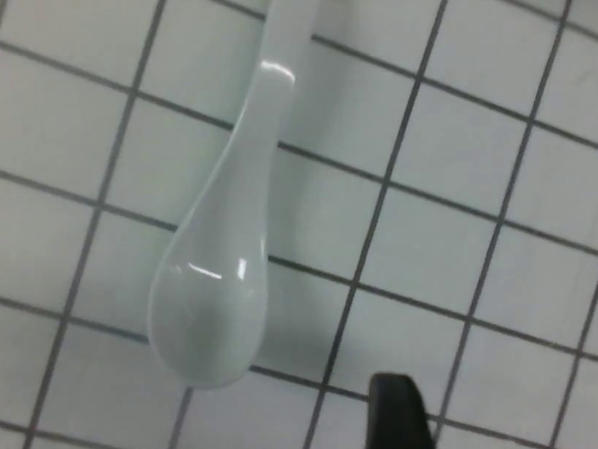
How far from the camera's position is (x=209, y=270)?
0.23 m

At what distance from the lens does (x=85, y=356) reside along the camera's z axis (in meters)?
0.23

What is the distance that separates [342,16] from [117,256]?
0.385ft

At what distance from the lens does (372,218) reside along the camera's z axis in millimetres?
247

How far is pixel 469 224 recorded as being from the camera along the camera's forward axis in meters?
0.26

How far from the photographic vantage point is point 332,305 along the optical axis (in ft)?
0.80

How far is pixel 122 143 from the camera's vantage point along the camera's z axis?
0.23 metres

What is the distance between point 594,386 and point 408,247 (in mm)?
97

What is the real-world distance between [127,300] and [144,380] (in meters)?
0.03

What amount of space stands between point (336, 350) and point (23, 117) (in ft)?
0.44

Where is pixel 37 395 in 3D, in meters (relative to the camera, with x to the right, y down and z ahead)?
(-0.089, 0.058, 0.225)

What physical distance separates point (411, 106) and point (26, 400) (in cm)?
17.2

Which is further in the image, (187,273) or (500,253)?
(500,253)

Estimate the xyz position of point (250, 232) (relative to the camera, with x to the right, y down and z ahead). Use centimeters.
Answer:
(-1.7, 0.3, 23.2)

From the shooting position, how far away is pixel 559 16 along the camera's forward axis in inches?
10.31

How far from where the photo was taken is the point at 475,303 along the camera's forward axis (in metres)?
0.26

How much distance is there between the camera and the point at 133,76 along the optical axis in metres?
0.23

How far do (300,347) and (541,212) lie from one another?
0.355 ft

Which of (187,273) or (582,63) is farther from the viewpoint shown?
(582,63)

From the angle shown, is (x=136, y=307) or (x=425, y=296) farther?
(x=425, y=296)

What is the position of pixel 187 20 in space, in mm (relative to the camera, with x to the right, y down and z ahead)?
(-39, -70, 233)
